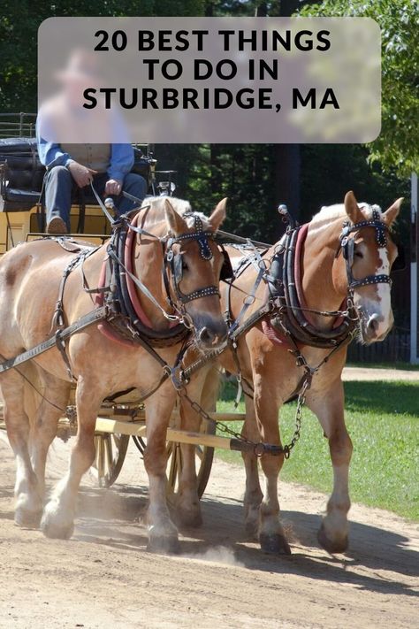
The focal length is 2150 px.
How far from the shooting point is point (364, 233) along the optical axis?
1297cm

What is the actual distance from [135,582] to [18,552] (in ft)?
4.33

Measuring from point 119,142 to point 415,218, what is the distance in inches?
1417

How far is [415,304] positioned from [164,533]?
42.0 meters

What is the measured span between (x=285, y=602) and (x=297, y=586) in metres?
0.90

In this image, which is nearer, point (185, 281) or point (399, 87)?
point (185, 281)

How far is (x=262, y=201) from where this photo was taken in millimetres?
56000

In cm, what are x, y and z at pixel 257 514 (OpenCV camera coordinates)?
(35, 147, 1576)

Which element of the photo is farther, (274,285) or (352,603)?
(274,285)

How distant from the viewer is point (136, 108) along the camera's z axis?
150 feet

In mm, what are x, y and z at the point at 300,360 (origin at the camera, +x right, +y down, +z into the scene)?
(590, 297, 13844)

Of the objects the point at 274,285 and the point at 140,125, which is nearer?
the point at 274,285

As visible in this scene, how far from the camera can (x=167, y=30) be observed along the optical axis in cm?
4425

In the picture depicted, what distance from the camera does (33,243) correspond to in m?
16.3

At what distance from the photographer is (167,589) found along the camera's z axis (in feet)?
36.9

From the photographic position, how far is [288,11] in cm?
5247

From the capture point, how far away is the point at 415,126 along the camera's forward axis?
2403 centimetres

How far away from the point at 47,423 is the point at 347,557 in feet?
8.96

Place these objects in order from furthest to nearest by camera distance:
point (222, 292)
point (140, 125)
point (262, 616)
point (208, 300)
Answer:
point (140, 125) → point (222, 292) → point (208, 300) → point (262, 616)

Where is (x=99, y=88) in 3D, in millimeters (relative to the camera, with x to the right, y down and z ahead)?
(-988, -2024, 19266)

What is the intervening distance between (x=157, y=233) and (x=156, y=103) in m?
30.2

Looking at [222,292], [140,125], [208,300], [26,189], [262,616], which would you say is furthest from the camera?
[140,125]

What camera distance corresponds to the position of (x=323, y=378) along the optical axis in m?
14.3
